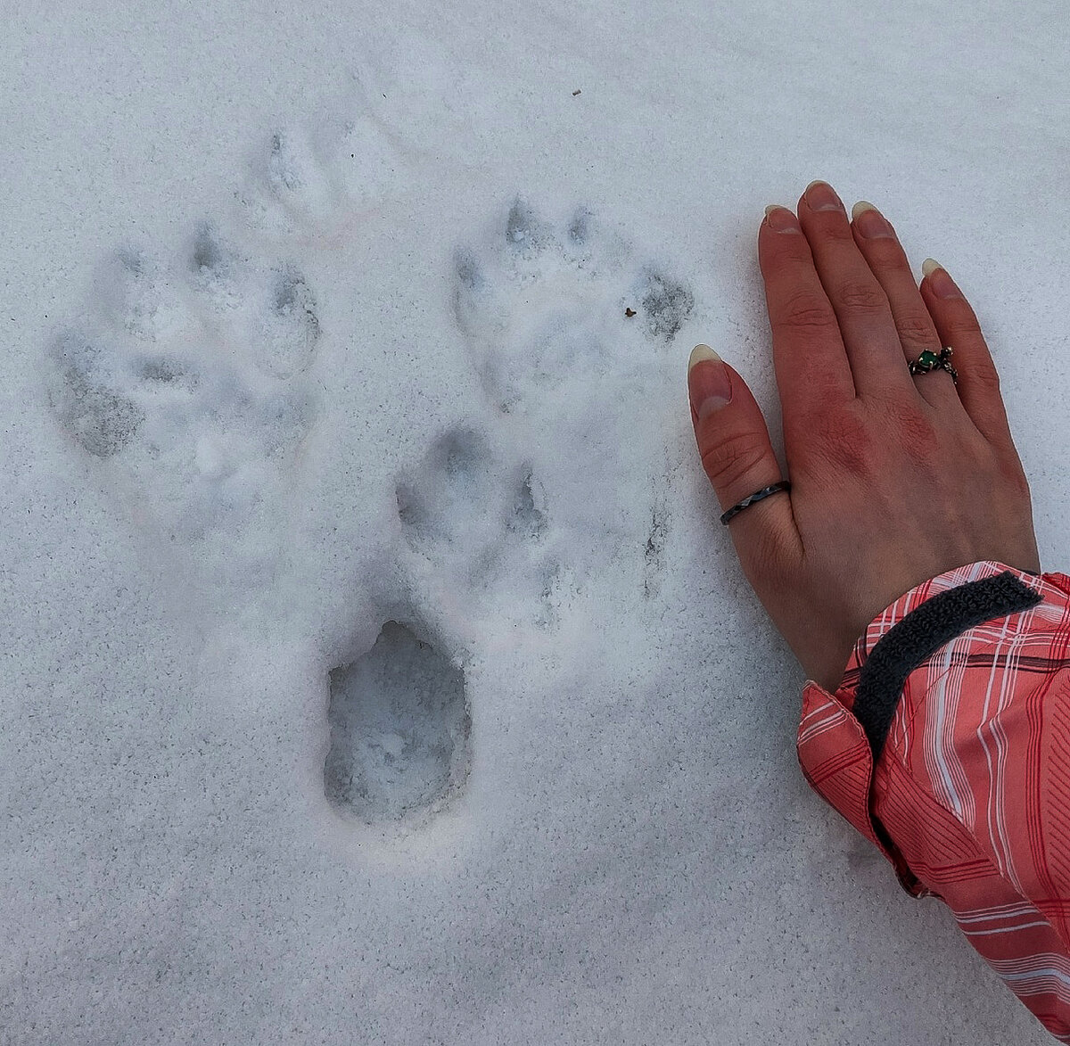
End to end, the black band ring at column 754, row 498 spans about 2.3 cm.
The black band ring at column 754, row 498 lies at roughly 32.9 cm from the camera.
